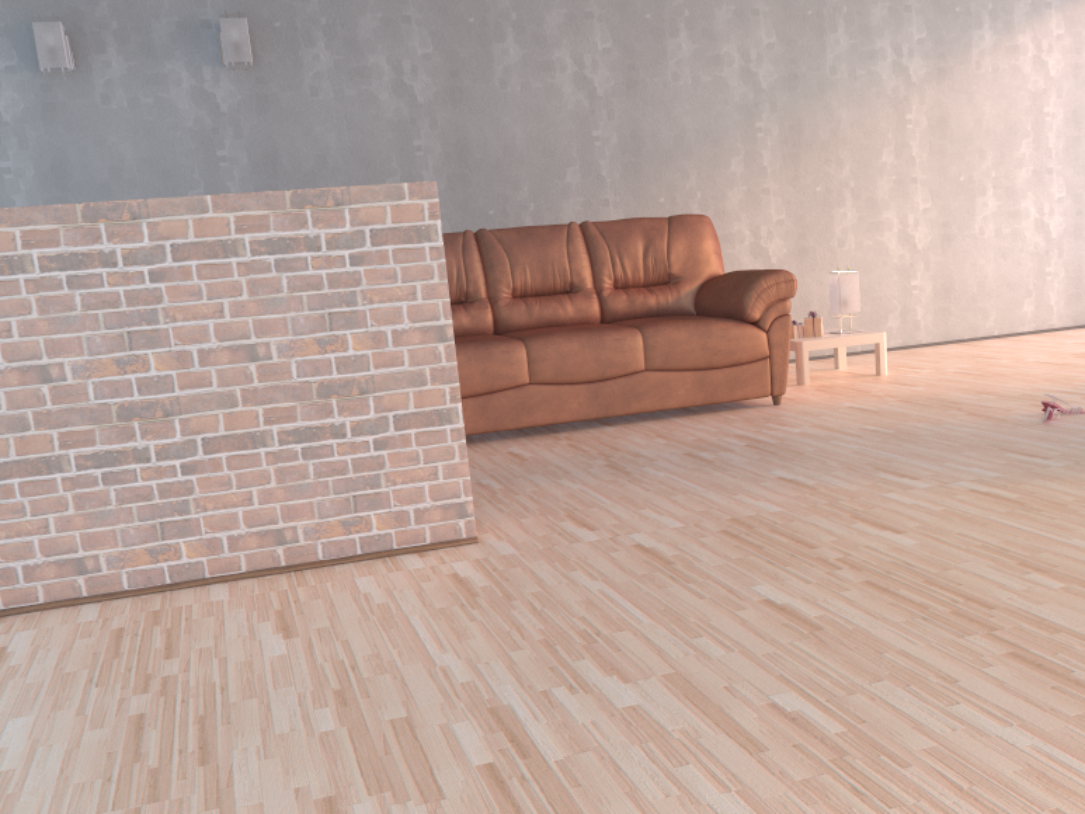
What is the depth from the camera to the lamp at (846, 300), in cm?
706.2
